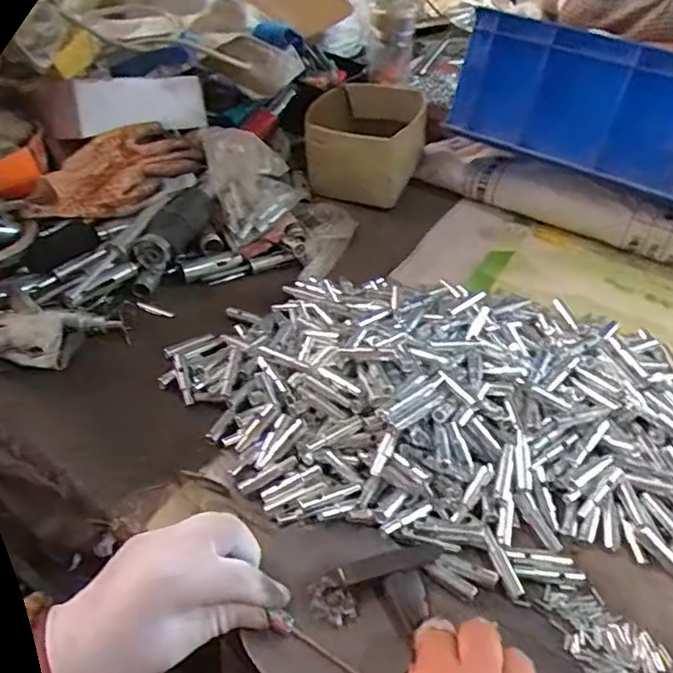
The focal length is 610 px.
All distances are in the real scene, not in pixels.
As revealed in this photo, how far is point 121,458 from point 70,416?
0.078 metres

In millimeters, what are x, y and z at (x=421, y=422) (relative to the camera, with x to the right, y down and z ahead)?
(67, 68, 487)

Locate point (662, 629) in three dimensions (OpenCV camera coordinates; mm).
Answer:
(229, 206, 432)

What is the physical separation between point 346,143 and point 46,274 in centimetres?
37.6

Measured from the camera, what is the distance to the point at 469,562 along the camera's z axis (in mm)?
453

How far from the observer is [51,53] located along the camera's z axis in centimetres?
65.2

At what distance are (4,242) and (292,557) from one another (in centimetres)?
43.9

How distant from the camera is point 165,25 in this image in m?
0.736

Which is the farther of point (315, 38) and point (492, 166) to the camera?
point (315, 38)

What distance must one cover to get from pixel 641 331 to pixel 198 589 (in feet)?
1.672

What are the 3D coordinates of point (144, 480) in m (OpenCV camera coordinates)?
(-0.155, 0.117, 0.497)

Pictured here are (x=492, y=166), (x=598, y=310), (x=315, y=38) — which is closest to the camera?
(x=598, y=310)

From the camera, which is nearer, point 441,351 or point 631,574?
point 631,574

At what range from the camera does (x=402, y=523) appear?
461 mm

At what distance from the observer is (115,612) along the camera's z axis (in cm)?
37.0

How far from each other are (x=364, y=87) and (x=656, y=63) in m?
0.385

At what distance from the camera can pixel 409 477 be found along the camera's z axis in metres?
0.480

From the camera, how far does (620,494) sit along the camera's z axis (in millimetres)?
493

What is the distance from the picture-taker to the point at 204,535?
1.290 ft

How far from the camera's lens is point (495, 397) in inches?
21.01

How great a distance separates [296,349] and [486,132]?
41.0 cm

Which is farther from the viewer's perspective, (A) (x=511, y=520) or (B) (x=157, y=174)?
(B) (x=157, y=174)

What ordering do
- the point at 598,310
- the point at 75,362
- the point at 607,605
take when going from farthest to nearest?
the point at 598,310 → the point at 75,362 → the point at 607,605
